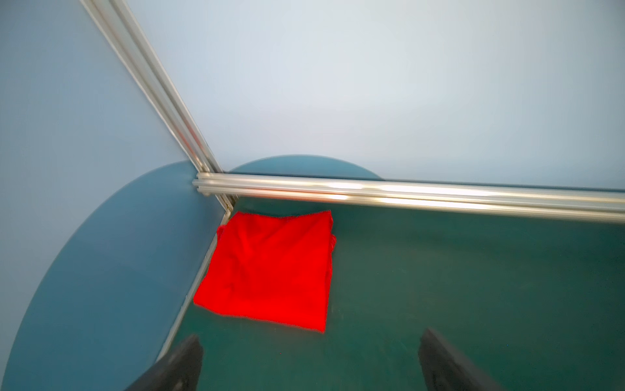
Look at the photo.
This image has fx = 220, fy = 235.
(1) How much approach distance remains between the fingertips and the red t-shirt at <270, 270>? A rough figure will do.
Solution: 0.24 m.
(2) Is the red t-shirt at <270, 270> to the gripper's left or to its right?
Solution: Left.
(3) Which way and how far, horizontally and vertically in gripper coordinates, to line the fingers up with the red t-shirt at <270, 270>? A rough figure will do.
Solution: Left: 0.07 m; down: 0.19 m.
